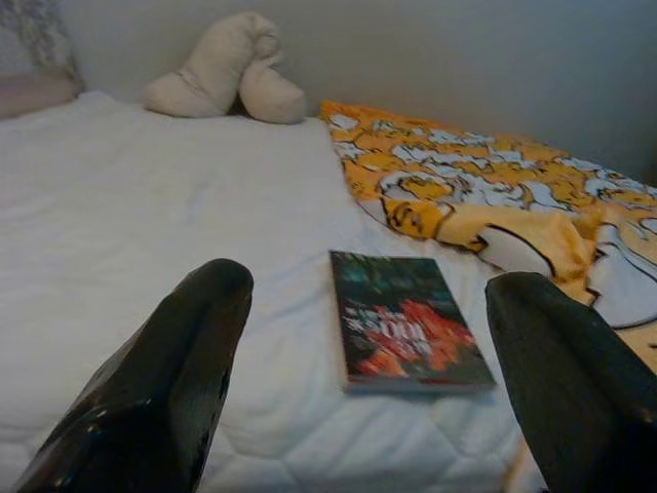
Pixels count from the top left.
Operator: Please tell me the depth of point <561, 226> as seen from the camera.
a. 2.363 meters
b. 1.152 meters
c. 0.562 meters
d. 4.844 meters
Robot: c. 0.562 meters
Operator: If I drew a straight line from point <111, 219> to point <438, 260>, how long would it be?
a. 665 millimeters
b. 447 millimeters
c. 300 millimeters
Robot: b. 447 millimeters
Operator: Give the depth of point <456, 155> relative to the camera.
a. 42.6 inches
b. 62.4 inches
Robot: a. 42.6 inches
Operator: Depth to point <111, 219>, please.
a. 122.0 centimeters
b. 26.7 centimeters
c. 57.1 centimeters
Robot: c. 57.1 centimeters
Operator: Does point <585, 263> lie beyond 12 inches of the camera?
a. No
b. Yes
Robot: b. Yes
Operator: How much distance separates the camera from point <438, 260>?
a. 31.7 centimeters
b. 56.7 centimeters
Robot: b. 56.7 centimeters
